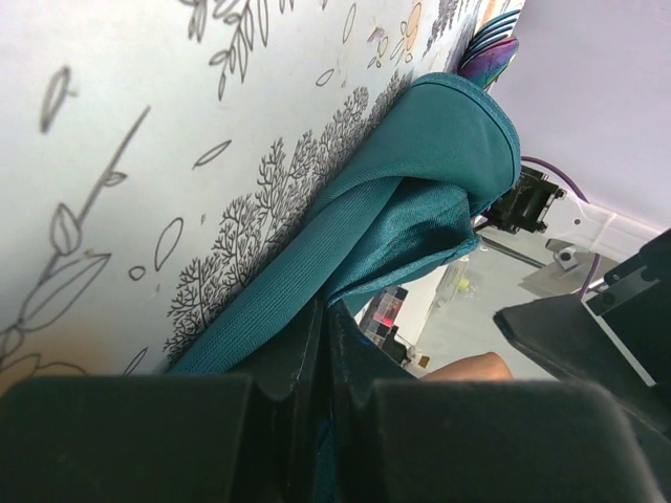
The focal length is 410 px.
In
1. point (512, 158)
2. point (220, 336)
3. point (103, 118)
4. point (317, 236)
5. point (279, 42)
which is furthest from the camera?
point (512, 158)

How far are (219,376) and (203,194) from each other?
0.126ft

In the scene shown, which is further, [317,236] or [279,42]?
[317,236]

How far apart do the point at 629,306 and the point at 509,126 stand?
0.11 m

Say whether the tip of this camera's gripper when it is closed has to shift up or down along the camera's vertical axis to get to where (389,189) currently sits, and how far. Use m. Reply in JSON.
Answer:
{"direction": "up", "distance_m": 0.038}

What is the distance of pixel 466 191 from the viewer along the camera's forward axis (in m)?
0.14

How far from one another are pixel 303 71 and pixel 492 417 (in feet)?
0.22

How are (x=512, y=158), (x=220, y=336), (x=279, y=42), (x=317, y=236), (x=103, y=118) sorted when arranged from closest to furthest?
1. (x=103, y=118)
2. (x=279, y=42)
3. (x=220, y=336)
4. (x=317, y=236)
5. (x=512, y=158)

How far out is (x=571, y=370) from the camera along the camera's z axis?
14.7 cm

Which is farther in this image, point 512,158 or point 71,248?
point 512,158

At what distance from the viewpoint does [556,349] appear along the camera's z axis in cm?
15.1

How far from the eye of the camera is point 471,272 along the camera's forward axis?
284.1cm

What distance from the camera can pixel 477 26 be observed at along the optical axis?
25.8 cm

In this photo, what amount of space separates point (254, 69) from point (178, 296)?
40 mm

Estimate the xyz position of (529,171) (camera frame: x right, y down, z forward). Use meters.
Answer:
(0.262, -0.109, 0.528)

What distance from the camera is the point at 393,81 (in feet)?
0.45

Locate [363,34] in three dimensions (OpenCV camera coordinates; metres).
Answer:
(0.008, -0.052, 0.095)

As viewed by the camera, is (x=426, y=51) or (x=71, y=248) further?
(x=426, y=51)

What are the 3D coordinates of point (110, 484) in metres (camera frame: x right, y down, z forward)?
(-0.015, 0.016, 0.028)

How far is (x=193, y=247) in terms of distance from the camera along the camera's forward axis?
0.07 meters

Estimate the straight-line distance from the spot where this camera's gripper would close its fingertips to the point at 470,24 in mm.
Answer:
188

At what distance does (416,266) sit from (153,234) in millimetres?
94

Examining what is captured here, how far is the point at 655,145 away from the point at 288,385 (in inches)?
34.33

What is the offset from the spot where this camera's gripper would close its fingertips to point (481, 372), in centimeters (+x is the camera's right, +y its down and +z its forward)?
(39.9, 28.4, 90.5)

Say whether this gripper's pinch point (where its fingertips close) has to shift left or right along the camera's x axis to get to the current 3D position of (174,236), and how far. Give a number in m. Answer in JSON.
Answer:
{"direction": "left", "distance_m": 0.022}

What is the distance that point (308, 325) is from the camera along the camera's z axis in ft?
0.35

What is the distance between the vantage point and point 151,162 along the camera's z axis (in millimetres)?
51
